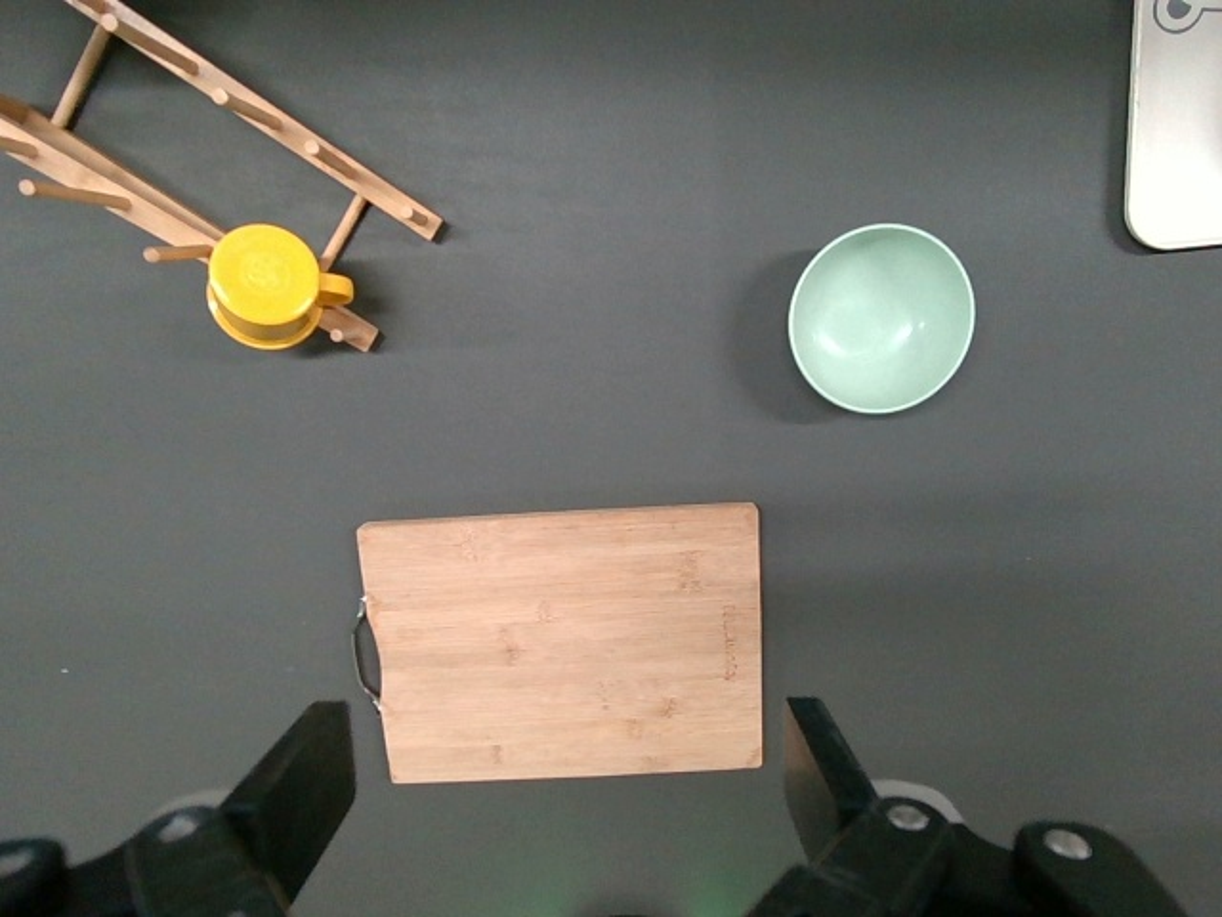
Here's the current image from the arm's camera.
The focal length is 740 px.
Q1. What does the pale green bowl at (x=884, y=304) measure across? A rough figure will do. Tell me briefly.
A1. The pale green bowl at (x=884, y=304) is roughly 13 cm across.

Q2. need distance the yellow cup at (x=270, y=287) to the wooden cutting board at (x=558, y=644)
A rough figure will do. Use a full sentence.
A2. Between the yellow cup at (x=270, y=287) and the wooden cutting board at (x=558, y=644), the distance is 35 cm.

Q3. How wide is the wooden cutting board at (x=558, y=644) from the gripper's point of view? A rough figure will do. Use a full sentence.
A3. The wooden cutting board at (x=558, y=644) has a width of 32 cm.

